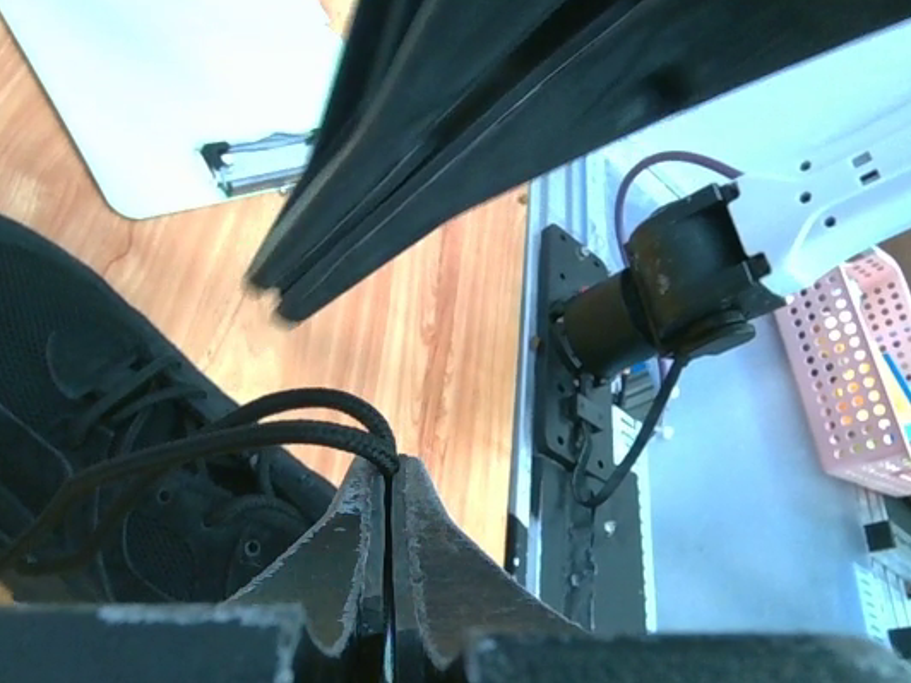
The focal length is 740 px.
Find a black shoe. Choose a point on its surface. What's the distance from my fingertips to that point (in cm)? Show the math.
Where the fingertips would meet: pixel (389, 469), depth ≈ 14.9 cm
Black shoe: pixel (38, 416), depth ≈ 21.5 cm
Forward = object depth - fingertip depth = 21.5 - 14.9 = 6.6 cm
Right of the fingertips ≈ -10.3 cm
Down from the fingertips ≈ -0.7 cm
Straight-line distance = √(forward² + right² + down²) = √(6.6² + (-10.3)² + (-0.7)²) = 12.3 cm
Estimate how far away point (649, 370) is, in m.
0.572
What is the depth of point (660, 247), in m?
0.443
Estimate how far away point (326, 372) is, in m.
0.382
